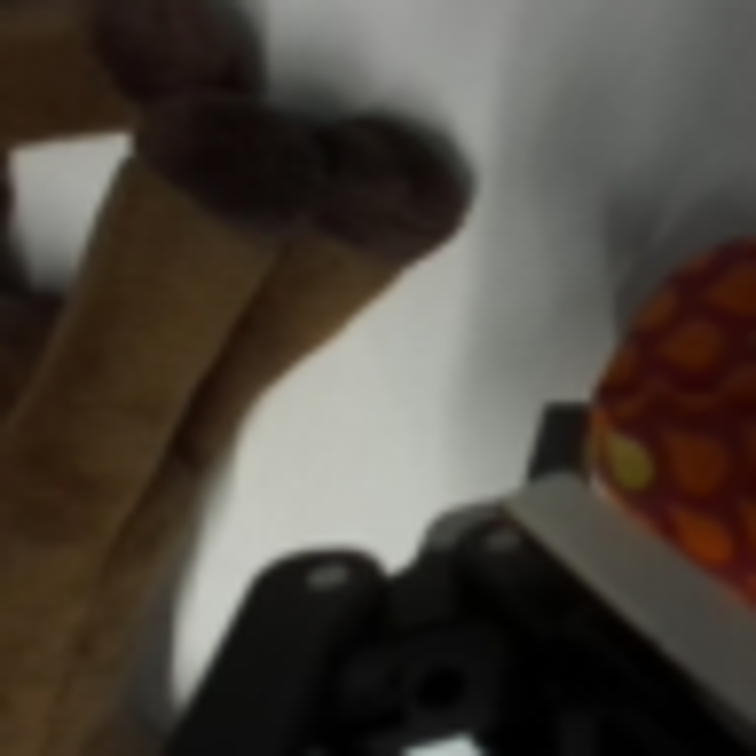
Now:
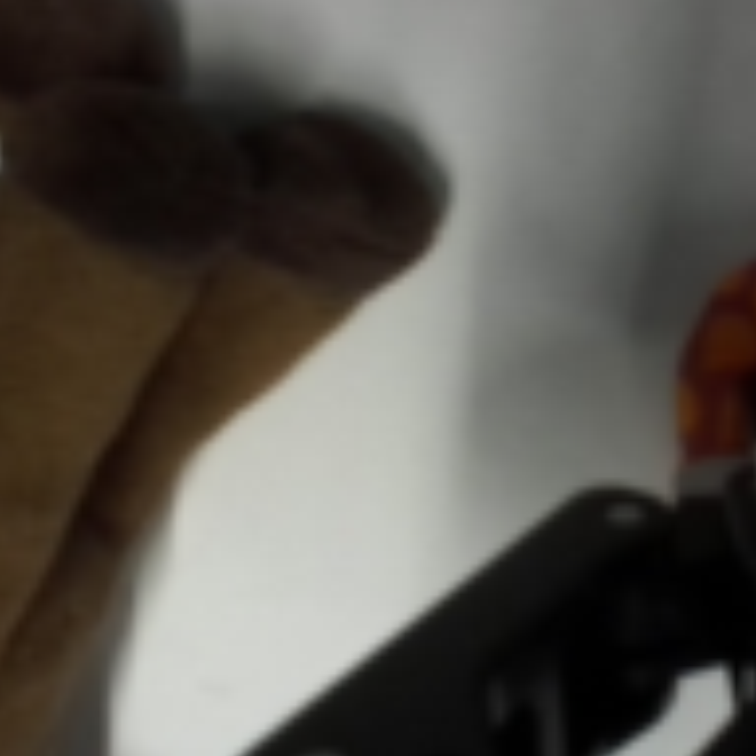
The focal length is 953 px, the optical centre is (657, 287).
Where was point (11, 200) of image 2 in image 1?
[144, 179]
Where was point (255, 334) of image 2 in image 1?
[319, 293]
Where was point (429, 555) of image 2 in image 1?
[449, 491]
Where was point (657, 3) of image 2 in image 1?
[646, 35]
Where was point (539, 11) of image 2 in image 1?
[550, 40]
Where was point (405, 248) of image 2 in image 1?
[438, 227]
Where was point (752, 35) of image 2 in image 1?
[722, 61]
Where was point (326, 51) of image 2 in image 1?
[379, 69]
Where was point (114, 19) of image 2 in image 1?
[218, 42]
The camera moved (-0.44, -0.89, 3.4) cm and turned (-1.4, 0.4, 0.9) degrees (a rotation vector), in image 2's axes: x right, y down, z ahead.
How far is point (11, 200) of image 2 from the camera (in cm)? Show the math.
In image 1: (144, 179)
Lens distortion: small
Without the rotation = (144, 179) rotated by (1.4, -0.4, -0.9) degrees = (132, 163)
Shift in x = 132 - 11 = 121 px
Pixels from centre = 132 - 657 = -525 px
Depth = (focal length * move right - pixels from centre * move ahead) / shift = (953 * (-0.44) - (-525) * 3.4) / 121 = (-419.32 - (-1785)) / 121 = 1365.68 / 121 = 11.3 cm
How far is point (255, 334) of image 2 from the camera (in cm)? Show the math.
In image 1: (319, 293)
Lens distortion: small
Without the rotation = (319, 293) rotated by (1.4, -0.4, -0.9) degrees = (311, 275)
Shift in y = 275 - 334 = -59 px
Pixels from centre = 275 - 287 = -12 px
Depth = (focal length * move down - pixels from centre * move ahead) / shift = (953 * (-0.89) - (-12) * 3.4) / (-59) = (-848.17 - (-40.8)) / (-59) = -807.37 / (-59) = 13.7 cm
